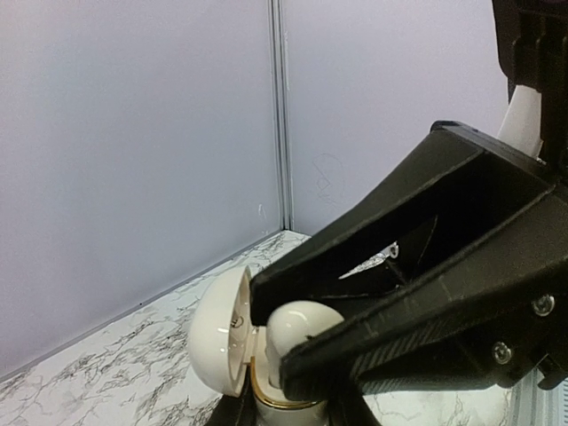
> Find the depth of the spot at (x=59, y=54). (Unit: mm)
382 mm
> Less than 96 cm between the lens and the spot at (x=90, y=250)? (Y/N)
Y
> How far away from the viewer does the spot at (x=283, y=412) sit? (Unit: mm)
64 mm
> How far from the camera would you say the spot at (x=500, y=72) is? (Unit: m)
0.498 m
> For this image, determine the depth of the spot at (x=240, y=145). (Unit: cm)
80.5 cm
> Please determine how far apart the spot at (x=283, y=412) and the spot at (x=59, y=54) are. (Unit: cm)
63.6 cm
